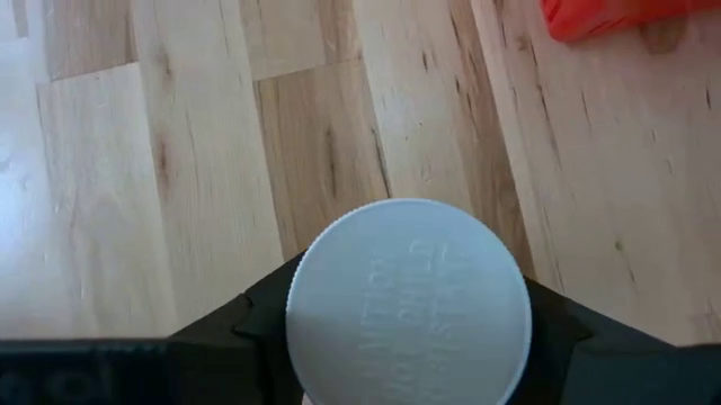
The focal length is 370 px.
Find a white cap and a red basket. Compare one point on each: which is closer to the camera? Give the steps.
White cap: pixel (409, 314), depth ≈ 6.7 cm
Red basket: pixel (579, 18), depth ≈ 11.8 cm
Compare the depths: 6.7 < 11.8
Closer to the camera: white cap
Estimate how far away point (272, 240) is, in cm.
13.5
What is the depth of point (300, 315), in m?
0.07
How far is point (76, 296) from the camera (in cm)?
13.8
